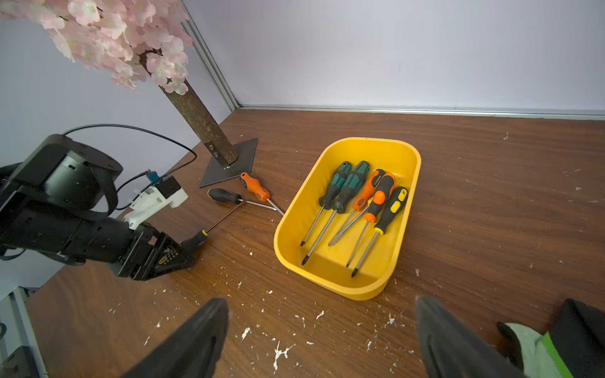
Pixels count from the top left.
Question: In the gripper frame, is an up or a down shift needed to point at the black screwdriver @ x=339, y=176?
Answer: To aim directly at the black screwdriver @ x=339, y=176, the end effector must shift, in its own frame, down.

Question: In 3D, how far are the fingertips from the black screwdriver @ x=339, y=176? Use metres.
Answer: The fingertips are 0.307m from the black screwdriver @ x=339, y=176.

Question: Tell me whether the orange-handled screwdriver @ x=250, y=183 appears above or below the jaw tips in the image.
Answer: In the image, the orange-handled screwdriver @ x=250, y=183 is above the jaw tips.

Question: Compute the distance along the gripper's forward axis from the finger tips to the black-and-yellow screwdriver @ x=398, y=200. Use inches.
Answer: Estimated 9.1in.

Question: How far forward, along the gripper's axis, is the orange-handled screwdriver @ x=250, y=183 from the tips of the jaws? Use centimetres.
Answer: Still 36.3cm.

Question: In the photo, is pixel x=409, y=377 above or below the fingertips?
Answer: In the photo, pixel x=409, y=377 is below the fingertips.

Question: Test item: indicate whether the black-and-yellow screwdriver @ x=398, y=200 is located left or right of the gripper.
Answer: For the black-and-yellow screwdriver @ x=398, y=200, it's right.

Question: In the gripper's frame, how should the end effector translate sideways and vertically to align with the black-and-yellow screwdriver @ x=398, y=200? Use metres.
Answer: The sideways and vertical offset from the gripper's axis to the black-and-yellow screwdriver @ x=398, y=200 is 0.127m right and 0.073m down.

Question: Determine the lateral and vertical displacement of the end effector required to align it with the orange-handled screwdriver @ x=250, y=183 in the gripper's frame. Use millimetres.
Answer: The sideways and vertical offset from the gripper's axis to the orange-handled screwdriver @ x=250, y=183 is 144mm left and 108mm down.

